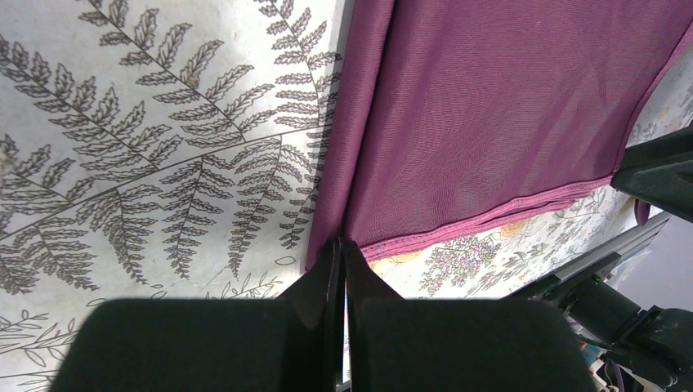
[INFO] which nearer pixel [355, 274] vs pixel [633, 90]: Pixel [355, 274]
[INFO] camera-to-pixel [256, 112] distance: 4.0 inches
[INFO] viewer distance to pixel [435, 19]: 4.6 inches
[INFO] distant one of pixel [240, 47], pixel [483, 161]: Pixel [483, 161]
